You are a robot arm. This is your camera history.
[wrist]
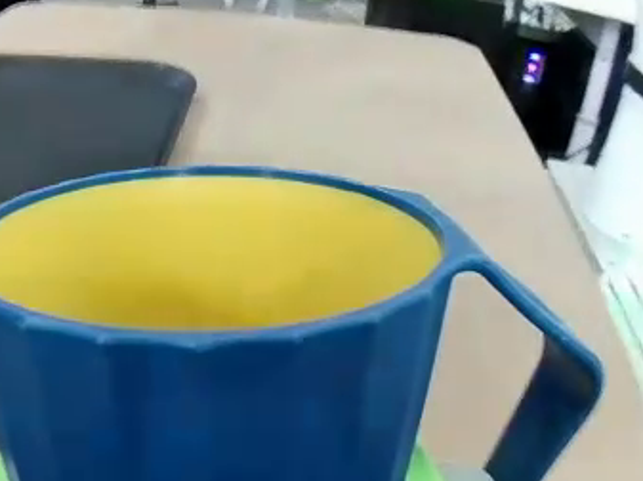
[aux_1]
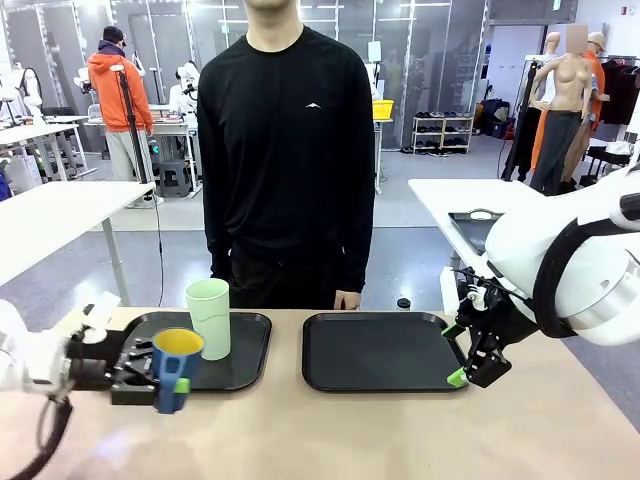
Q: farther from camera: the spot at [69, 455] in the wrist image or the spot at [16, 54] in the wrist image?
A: The spot at [16, 54] in the wrist image.
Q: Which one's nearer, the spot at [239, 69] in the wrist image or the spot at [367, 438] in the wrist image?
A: The spot at [367, 438] in the wrist image.
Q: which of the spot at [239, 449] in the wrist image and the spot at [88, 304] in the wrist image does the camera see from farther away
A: The spot at [88, 304] in the wrist image.
